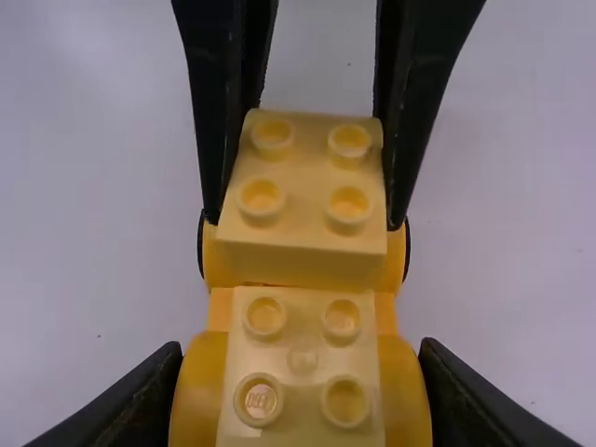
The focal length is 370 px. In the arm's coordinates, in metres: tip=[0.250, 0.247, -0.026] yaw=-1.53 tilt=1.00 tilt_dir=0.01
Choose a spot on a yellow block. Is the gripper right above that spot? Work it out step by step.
Yellow block: at (220, 303)
Going straight down, the gripper lands at: (301, 361)
Gap right in the image: about -0.021 m
Gap up in the image: about 0.012 m
Image right, in the arm's axes = (cos(yaw), sin(yaw)) = (cos(-1.53), sin(-1.53)) = (0.041, -0.999)
Image up, in the arm's axes = (-sin(yaw), cos(yaw)) = (0.999, 0.041)
Move = gap right * image right + gap up * image up = -0.021 * (0.041, -0.999) + 0.012 * (0.999, 0.041) = (0.011, 0.021) m
Goal = tip + move = (0.250, 0.247) + (0.011, 0.021) = (0.261, 0.268) m
Distance to move = sqrt(0.011^2 + 0.021^2) = 0.024 m
Lined up (within 0.02 m)? 0.024 >= 0.02, so no
